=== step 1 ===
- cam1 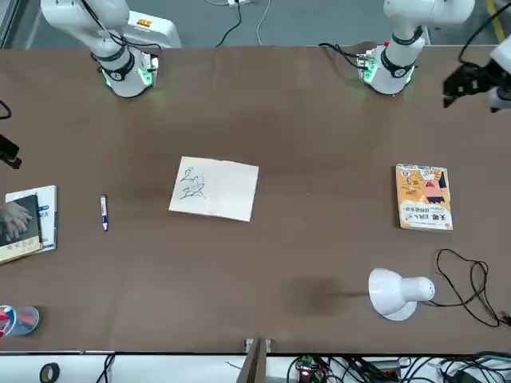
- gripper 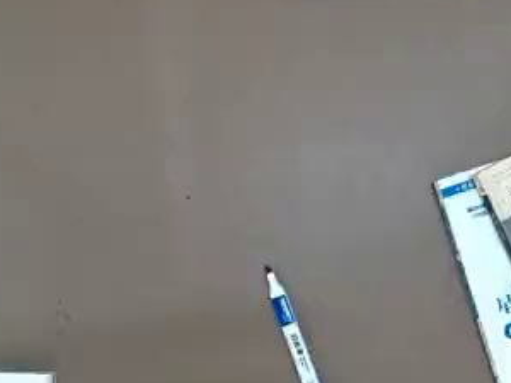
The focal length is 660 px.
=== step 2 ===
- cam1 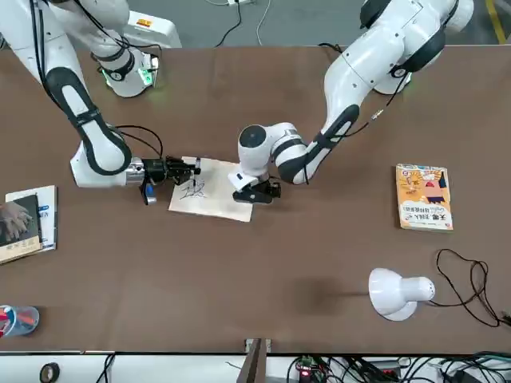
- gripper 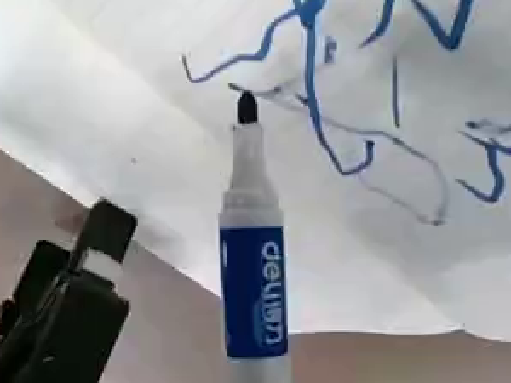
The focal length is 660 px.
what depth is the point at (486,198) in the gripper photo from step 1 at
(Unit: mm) around 603 millimetres
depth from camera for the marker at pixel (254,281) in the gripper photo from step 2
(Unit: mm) around 136 millimetres
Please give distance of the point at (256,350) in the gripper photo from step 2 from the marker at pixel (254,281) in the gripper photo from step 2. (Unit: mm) around 14 millimetres
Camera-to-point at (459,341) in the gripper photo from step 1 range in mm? around 605 millimetres
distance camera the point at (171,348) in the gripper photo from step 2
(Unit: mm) around 515 millimetres
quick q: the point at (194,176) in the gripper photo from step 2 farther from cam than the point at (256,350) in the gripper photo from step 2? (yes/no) yes
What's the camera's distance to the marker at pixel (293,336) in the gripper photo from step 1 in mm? around 602 millimetres
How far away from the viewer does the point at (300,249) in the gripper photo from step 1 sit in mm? around 618 millimetres
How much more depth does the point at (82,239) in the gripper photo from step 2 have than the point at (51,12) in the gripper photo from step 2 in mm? around 102 millimetres
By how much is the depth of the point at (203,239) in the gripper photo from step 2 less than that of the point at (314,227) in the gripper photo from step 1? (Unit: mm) 324 millimetres
